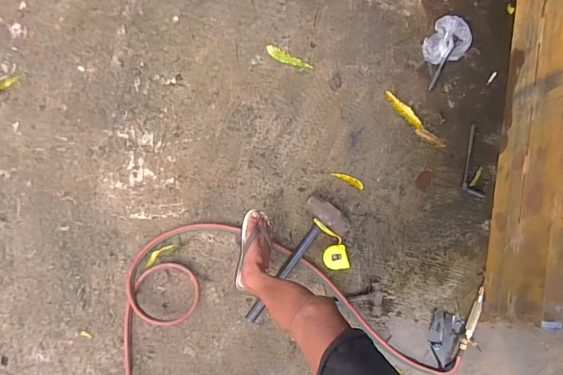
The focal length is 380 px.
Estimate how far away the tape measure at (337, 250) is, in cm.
124.2
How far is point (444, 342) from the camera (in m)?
1.30
